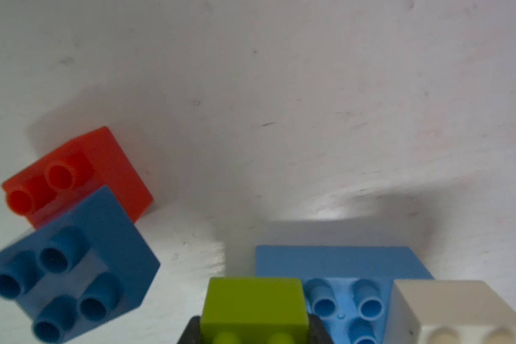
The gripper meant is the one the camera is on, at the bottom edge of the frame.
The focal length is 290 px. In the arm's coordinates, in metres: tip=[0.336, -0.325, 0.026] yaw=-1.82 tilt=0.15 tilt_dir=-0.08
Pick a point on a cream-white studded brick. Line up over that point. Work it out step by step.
Cream-white studded brick: at (458, 341)
Spot straight below the gripper: (257, 331)
Error right in the image ≈ 0.055 m
Error up in the image ≈ 0.011 m (as if seen from straight overhead; perspective puts the point's pixel below the landing spot)
Image right, in the arm's axes = (cos(yaw), sin(yaw)) = (cos(-1.82), sin(-1.82)) = (-0.247, -0.969)
Image up, in the arm's axes = (-sin(yaw), cos(yaw)) = (0.969, -0.247)
Move = error right × image right + error up × image up = 0.055 × (-0.247, -0.969) + 0.011 × (0.969, -0.247) = (-0.003, -0.056) m
Goal = tip + move = (0.336, -0.325) + (-0.003, -0.056) = (0.333, -0.381) m
Distance to move = √((-0.003)² + (-0.056)²) = 0.056 m
Lined up already (within 0.02 m)? 0.056 ≥ 0.02, so no
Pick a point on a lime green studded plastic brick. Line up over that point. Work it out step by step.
Lime green studded plastic brick: at (255, 305)
Spot straight below the gripper: (257, 331)
Error right in the image ≈ -0.001 m
Error up in the image ≈ 0.014 m
Image right, in the arm's axes = (cos(yaw), sin(yaw)) = (cos(-1.82), sin(-1.82)) = (-0.247, -0.969)
Image up, in the arm's axes = (-sin(yaw), cos(yaw)) = (0.969, -0.247)
Move = error right × image right + error up × image up = -0.001 × (-0.247, -0.969) + 0.014 × (0.969, -0.247) = (0.014, -0.002) m
Goal = tip + move = (0.336, -0.325) + (0.014, -0.002) = (0.350, -0.327) m
Distance to move = √(0.014² + (-0.002)²) = 0.014 m
Lined up already (within 0.02 m)? 0.014 < 0.02, so yes
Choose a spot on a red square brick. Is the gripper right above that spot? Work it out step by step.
Red square brick: at (106, 165)
Spot straight below the gripper: (257, 331)
Error right in the image ≈ -0.047 m
Error up in the image ≈ 0.051 m
Image right, in the arm's axes = (cos(yaw), sin(yaw)) = (cos(-1.82), sin(-1.82)) = (-0.247, -0.969)
Image up, in the arm's axes = (-sin(yaw), cos(yaw)) = (0.969, -0.247)
Move = error right × image right + error up × image up = -0.047 × (-0.247, -0.969) + 0.051 × (0.969, -0.247) = (0.061, 0.033) m
Goal = tip + move = (0.336, -0.325) + (0.061, 0.033) = (0.397, -0.292) m
Distance to move = √(0.061² + 0.033²) = 0.069 m
Lined up (within 0.02 m)? 0.069 ≥ 0.02, so no
